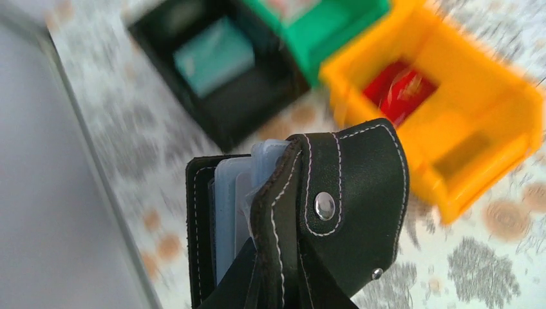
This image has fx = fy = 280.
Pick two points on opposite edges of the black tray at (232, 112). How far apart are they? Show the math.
Real size: about 11.4 cm
Edges: (173, 93), (263, 23)
Size in the image = sqrt((263 - 173)^2 + (93 - 23)^2) = 114 px
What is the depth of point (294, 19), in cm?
35.7
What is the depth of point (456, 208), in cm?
24.5
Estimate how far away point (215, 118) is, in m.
0.341
